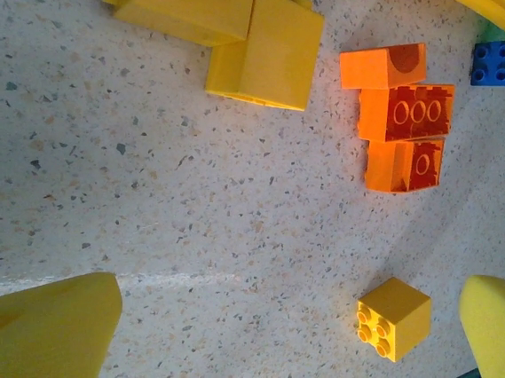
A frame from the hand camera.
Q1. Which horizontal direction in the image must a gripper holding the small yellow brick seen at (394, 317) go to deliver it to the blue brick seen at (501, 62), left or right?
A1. right

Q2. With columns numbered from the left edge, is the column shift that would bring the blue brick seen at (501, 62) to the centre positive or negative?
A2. negative

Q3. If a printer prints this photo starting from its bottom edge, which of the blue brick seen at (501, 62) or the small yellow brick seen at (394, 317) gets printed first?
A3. the small yellow brick

